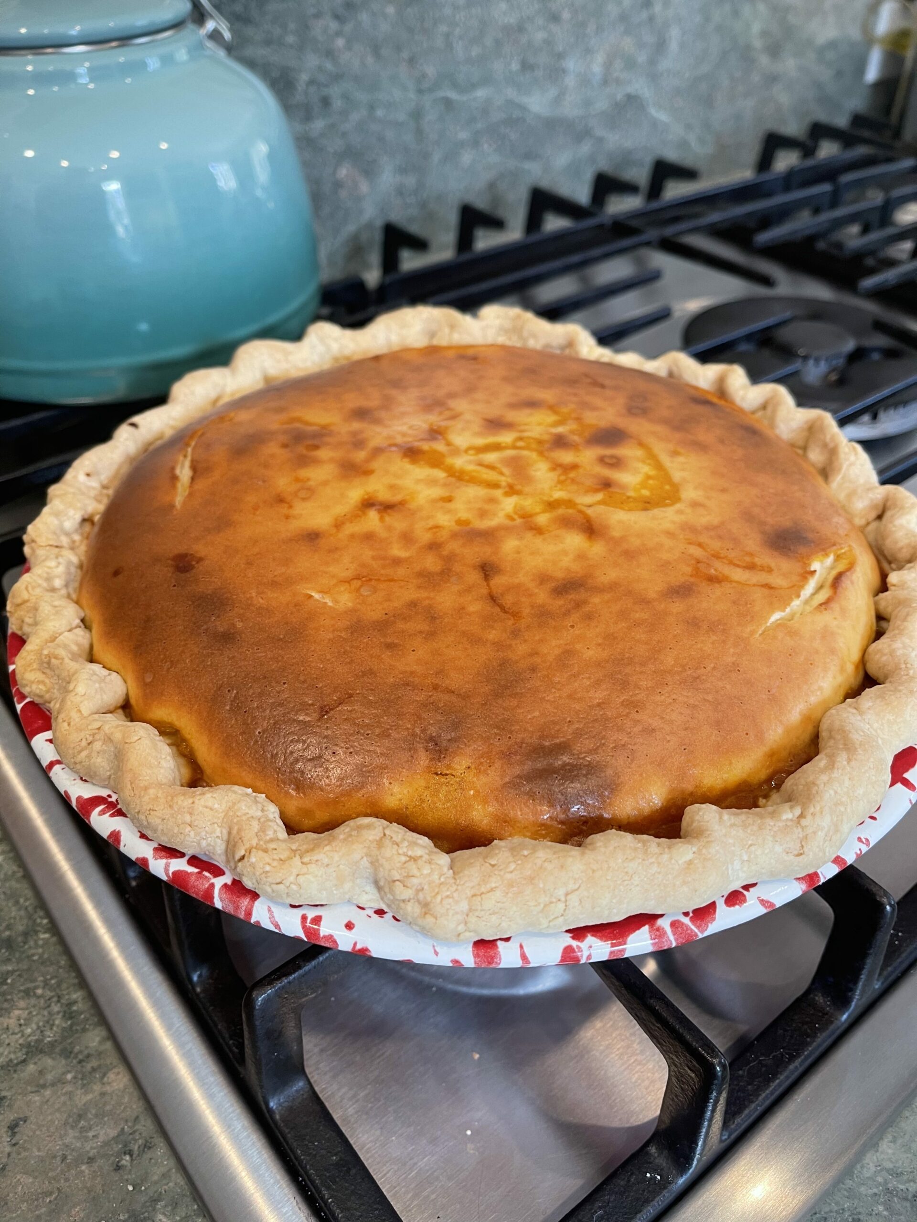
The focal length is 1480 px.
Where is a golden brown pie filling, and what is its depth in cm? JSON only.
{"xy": [483, 598], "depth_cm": 41.2}
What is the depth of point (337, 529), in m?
0.43
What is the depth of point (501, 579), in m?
0.42
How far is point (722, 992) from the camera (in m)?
0.42
